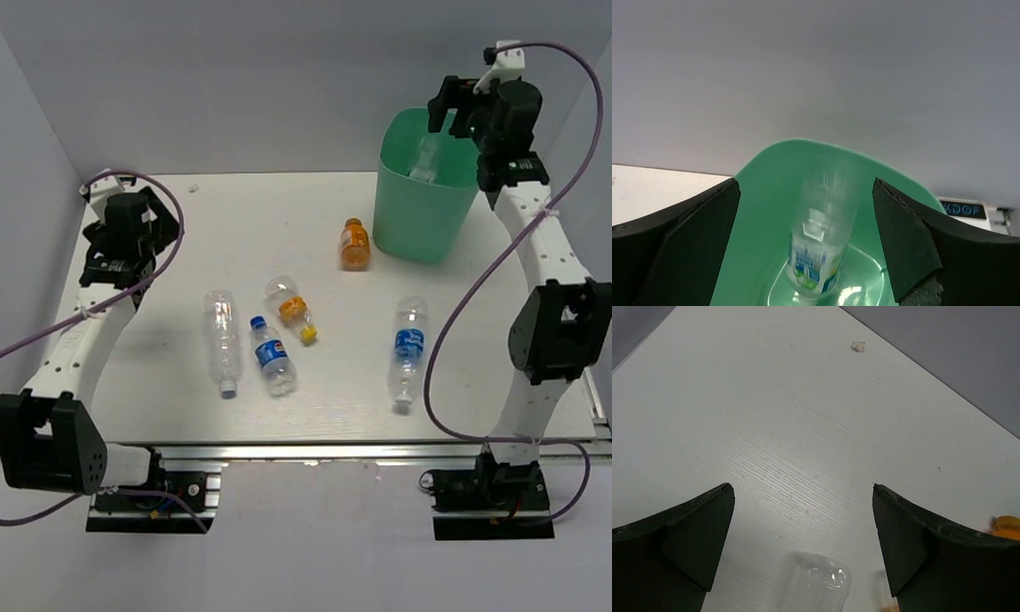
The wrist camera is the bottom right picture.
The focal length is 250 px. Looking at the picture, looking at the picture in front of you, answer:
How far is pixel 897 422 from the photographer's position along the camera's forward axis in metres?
0.442

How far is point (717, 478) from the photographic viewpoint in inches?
13.39

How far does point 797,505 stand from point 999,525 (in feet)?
1.209

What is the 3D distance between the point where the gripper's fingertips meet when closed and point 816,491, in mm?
229

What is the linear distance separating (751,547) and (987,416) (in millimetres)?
521

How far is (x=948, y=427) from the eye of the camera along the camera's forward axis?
18.63 inches

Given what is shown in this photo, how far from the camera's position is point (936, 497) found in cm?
43.5

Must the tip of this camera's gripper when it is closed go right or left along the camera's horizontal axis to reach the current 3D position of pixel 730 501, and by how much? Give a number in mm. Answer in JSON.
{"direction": "left", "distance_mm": 42}

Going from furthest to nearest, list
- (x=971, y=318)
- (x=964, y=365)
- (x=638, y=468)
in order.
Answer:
(x=964, y=365) > (x=971, y=318) > (x=638, y=468)

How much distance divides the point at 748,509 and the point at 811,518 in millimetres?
90

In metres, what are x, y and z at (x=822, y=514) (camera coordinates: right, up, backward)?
(0.017, -0.079, -0.372)

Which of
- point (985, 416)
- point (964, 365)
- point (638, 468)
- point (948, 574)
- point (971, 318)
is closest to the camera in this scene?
point (948, 574)

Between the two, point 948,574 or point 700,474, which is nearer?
point 948,574

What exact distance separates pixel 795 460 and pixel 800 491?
46 millimetres

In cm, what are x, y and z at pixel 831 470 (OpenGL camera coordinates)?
(3.2, -1.5, -39.0)

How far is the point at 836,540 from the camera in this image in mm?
370

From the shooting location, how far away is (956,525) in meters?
0.084

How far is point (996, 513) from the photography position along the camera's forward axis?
0.468 meters

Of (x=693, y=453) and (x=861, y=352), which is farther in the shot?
(x=861, y=352)

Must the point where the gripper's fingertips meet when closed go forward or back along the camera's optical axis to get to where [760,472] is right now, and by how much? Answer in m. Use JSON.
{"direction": "forward", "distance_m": 0.209}

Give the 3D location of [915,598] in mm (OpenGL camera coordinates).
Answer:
(37, -48, -88)

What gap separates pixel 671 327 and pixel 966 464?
0.549 metres

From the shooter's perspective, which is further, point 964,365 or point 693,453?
point 964,365

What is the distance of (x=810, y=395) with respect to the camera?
0.404 m

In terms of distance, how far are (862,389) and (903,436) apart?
0.110 m

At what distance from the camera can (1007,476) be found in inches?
19.42

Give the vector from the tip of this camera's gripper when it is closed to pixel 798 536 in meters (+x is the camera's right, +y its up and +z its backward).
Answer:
(-0.013, -0.091, -0.207)
